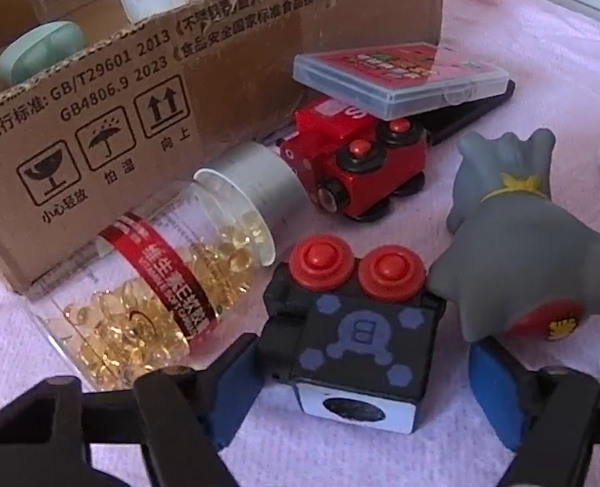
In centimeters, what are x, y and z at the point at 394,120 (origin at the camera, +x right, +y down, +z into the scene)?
(3.5, -4.7, 19.5)

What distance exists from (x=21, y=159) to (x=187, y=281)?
0.074 metres

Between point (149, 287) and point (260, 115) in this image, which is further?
point (260, 115)

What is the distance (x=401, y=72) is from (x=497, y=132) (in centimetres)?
6.2

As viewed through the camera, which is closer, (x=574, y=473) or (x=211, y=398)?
(x=574, y=473)

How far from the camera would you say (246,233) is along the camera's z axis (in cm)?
16.4

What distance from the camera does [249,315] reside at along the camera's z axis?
0.180 meters

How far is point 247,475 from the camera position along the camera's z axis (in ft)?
0.470

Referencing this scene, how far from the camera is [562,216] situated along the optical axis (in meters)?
0.141

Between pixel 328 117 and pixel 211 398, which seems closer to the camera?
pixel 211 398

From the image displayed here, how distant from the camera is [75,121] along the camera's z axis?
0.547 feet

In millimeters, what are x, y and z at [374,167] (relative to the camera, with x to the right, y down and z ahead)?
(26, -27, 184)

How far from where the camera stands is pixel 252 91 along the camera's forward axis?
0.211 metres

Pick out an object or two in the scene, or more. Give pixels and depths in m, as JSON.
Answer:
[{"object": "cardboard box", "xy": [160, 95], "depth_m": 0.184}, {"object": "grey elephant toy", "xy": [517, 254], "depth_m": 0.136}, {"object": "red toy train", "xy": [361, 161], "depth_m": 0.185}, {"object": "capsule bottle", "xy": [160, 289], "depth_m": 0.142}, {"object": "black cube toy", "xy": [357, 346], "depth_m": 0.138}]

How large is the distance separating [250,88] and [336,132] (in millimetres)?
42

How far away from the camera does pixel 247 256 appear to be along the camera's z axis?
0.166 meters

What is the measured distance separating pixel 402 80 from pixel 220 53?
0.070 metres

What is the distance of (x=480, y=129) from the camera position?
0.775 ft
